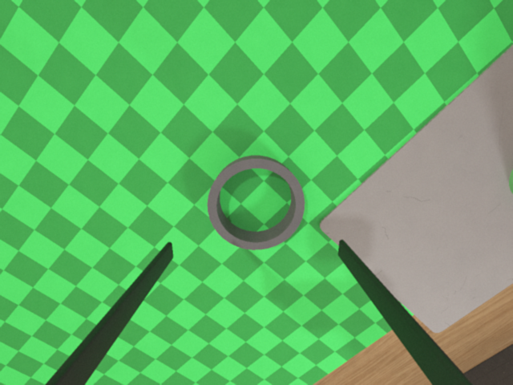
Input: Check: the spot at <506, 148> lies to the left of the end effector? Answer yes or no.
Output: no
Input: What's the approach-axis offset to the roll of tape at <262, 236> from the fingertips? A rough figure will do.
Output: Projected onto the approach axis, the distance from the fingertips to the roll of tape at <262, 236> comes to 9 centimeters.
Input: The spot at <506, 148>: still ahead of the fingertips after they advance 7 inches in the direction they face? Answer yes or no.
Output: no
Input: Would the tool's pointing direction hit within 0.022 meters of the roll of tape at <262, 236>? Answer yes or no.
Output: no
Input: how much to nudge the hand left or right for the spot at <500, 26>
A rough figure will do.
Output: Compared with the fingertips, the spot at <500, 26> sits off to the side by 22 centimeters right.
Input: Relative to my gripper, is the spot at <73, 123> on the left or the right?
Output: To line up with the spot at <73, 123>, the gripper must shift left.
